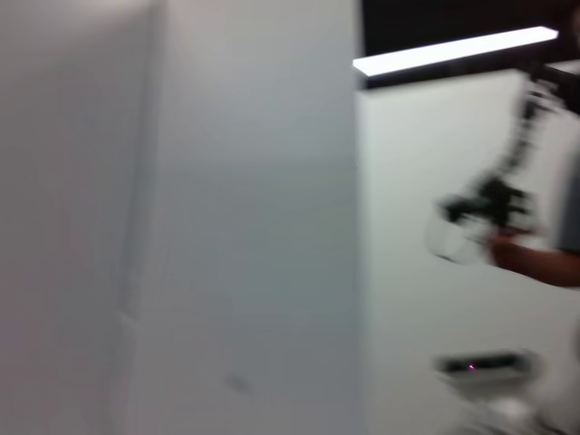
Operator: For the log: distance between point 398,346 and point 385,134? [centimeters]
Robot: 119.1
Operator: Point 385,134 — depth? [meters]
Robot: 3.133
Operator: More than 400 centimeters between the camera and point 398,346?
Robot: nope
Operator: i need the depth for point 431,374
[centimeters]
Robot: 256.5
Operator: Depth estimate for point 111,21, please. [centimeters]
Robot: 96.7
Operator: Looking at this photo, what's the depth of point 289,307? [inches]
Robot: 35.6
